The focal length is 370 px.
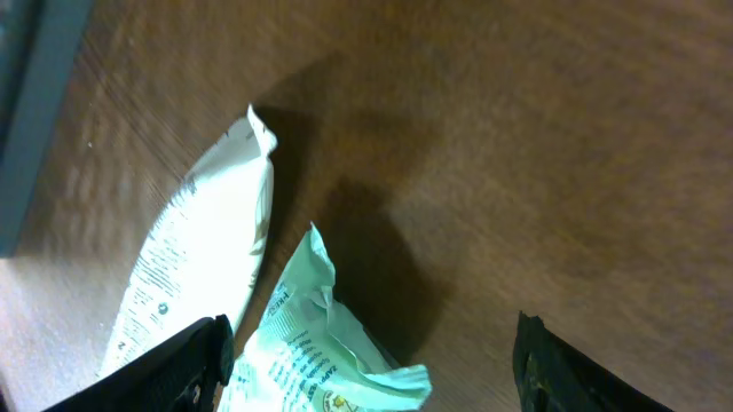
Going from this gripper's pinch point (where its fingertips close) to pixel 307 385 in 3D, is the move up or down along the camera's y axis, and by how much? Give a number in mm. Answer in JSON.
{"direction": "down", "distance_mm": 21}

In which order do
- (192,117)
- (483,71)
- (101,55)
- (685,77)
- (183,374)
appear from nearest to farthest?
1. (183,374)
2. (685,77)
3. (483,71)
4. (192,117)
5. (101,55)

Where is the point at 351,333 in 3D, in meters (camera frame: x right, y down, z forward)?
(-0.004, 0.043, 0.125)

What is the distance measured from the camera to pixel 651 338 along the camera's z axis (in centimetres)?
11.1

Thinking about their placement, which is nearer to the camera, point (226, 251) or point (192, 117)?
point (226, 251)

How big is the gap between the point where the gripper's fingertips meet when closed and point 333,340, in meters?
0.03

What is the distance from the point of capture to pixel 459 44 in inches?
5.61

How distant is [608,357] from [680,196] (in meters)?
0.05

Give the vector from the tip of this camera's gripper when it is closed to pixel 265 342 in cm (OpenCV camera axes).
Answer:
(-3.3, 1.2, 3.1)

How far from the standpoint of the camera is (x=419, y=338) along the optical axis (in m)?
0.15

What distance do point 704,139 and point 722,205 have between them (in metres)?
0.02

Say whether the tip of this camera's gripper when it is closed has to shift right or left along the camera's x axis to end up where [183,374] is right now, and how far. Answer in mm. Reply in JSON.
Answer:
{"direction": "left", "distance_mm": 37}

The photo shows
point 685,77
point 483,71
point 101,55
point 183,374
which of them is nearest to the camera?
point 183,374

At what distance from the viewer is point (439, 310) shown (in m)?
0.14

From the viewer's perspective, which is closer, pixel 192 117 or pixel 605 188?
pixel 605 188

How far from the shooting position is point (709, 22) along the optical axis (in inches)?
4.21

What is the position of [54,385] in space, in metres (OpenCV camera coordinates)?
(-0.248, 0.145, 0.296)

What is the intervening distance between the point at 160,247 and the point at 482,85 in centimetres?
15.5

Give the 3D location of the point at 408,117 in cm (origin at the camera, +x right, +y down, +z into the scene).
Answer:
(1.8, -3.6, 15.2)

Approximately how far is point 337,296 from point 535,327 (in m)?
0.10

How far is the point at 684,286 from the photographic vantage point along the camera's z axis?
108mm

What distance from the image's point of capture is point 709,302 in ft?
0.34

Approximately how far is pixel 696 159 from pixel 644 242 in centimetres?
2.8

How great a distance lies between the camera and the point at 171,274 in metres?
0.17

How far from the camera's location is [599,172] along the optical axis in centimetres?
11.9

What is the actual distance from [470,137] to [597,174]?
0.04 meters

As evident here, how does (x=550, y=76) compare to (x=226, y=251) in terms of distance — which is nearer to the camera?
(x=550, y=76)
